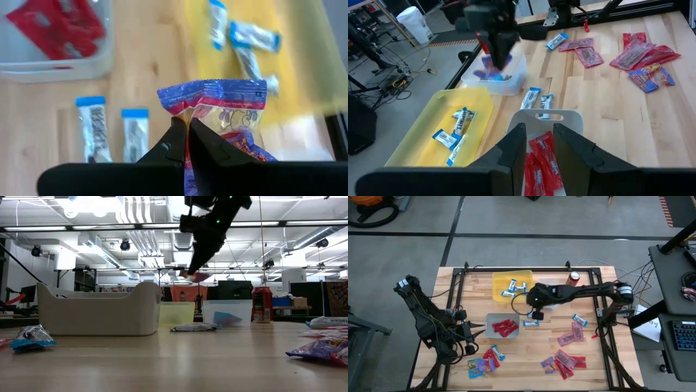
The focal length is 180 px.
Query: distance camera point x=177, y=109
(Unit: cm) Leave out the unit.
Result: 10.7
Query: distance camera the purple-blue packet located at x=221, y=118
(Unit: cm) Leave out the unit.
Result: 11.5
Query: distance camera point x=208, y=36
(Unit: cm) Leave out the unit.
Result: 25.9
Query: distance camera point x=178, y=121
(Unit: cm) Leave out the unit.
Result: 9.8
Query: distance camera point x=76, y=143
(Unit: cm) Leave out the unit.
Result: 20.8
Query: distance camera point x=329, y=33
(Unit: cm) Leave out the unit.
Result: 24.3
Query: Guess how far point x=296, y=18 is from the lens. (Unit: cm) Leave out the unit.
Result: 28.5
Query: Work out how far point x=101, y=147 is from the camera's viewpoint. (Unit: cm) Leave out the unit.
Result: 20.5
